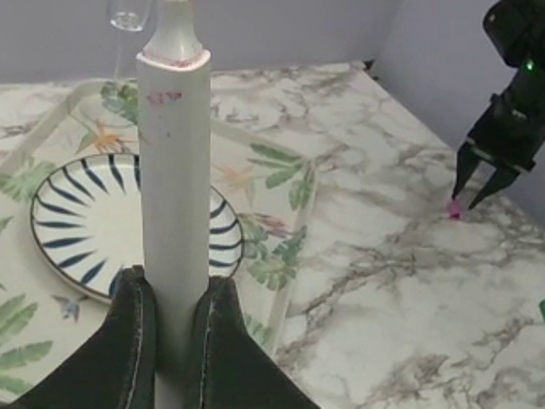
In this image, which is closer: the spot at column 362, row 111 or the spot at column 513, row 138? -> spot at column 513, row 138
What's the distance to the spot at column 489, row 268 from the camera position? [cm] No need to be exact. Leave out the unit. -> 79
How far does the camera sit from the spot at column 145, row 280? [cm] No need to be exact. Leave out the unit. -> 13
